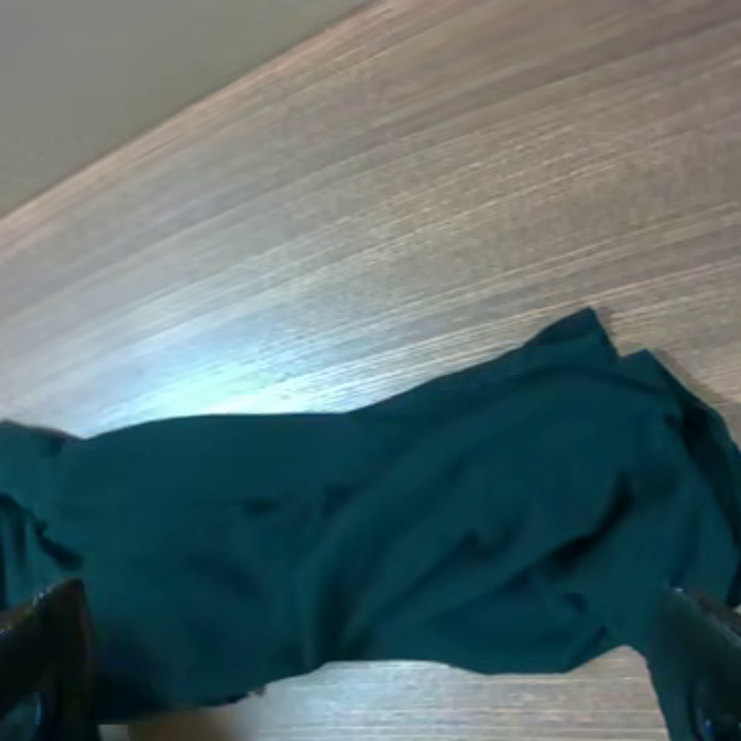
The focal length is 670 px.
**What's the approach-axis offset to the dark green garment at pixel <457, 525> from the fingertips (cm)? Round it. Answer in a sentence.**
In the gripper's forward direction, the gap from the tips to the dark green garment at pixel <457, 525> measures 21 centimetres.

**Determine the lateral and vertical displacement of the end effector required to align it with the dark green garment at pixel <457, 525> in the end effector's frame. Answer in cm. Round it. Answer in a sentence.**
Aligning the claw with the dark green garment at pixel <457, 525> in the gripper's frame takes 4 centimetres right and 15 centimetres down.

